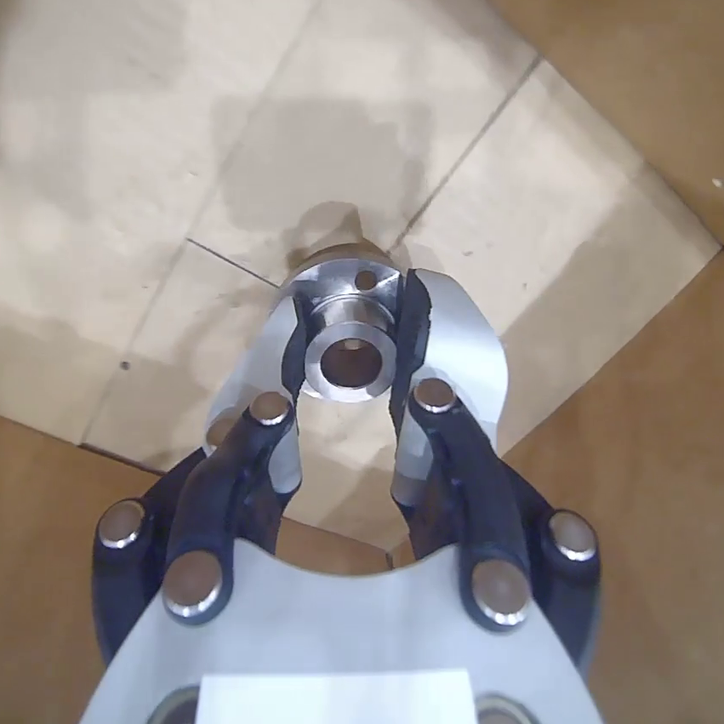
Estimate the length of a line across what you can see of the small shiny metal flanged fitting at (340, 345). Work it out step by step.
Real size ≈ 4.9 cm
Edge pixels: (340, 245), (340, 401)
Size in pixels = 401 − 245 = 156 px
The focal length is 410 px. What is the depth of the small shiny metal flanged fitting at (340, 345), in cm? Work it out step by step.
Distance from the camera = focal length × real size / size in pixels = 410 × 4.9 / 156 = 12.9 cm
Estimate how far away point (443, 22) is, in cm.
11.9
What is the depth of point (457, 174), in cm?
14.2
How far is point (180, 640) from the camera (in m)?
0.053
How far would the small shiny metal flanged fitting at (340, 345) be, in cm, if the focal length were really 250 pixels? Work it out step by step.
Distance from the camera = focal length × real size / size in pixels = 250 × 4.9 / 156 = 7.9 cm
